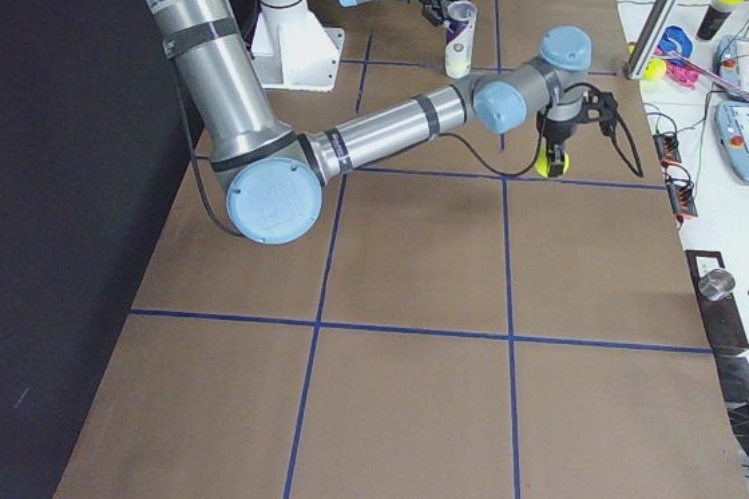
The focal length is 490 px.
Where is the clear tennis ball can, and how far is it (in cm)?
(462, 19), 128.8 cm
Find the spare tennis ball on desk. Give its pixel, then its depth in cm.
(654, 70), 154.5 cm
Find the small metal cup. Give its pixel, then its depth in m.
(714, 285), 1.081 m
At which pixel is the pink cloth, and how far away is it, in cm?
(685, 75), 157.2 cm
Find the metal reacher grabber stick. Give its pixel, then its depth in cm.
(748, 96), 149.5 cm
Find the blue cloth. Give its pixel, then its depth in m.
(674, 39), 1.687 m
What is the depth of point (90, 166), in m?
1.002
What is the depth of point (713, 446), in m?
0.893
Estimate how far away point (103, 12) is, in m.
0.987
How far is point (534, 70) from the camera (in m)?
0.761
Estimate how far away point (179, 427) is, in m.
0.913
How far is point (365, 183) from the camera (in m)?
1.228
